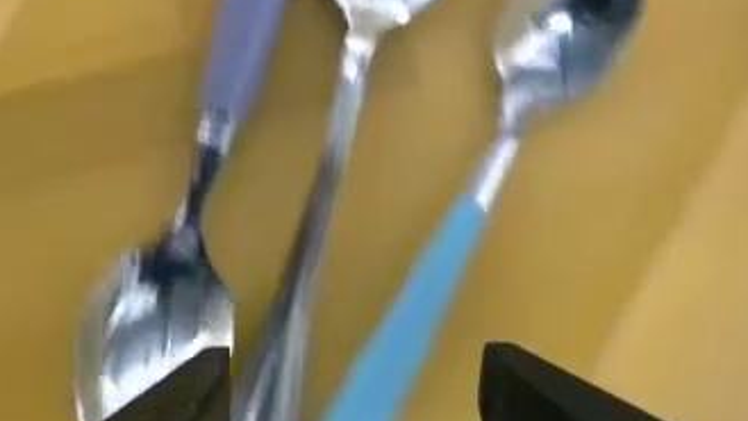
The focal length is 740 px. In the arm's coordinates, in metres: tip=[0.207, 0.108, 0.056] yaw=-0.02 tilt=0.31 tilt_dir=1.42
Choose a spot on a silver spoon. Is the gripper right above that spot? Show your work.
Silver spoon: at (160, 306)
Going straight down, the gripper lands at: (323, 314)
Gap right in the picture ≈ -0.036 m
Gap up in the picture ≈ 0.003 m
Picture right, in the arm's axes = (cos(yaw), sin(yaw)) = (cos(-0.02), sin(-0.02)) = (1.000, -0.020)
Picture up, in the arm's axes = (-sin(yaw), cos(yaw)) = (0.020, 1.000)
Move = gap right · picture right + gap up · picture up = -0.036 · (1.000, -0.020) + 0.003 · (0.020, 1.000) = (-0.036, 0.004) m
Goal = tip + move = (0.207, 0.108) + (-0.036, 0.004) = (0.171, 0.112) m
Distance to move = √((-0.036)² + 0.004²) = 0.036 m
Lined up (within 0.02 m)? 0.036 ≥ 0.02, so no
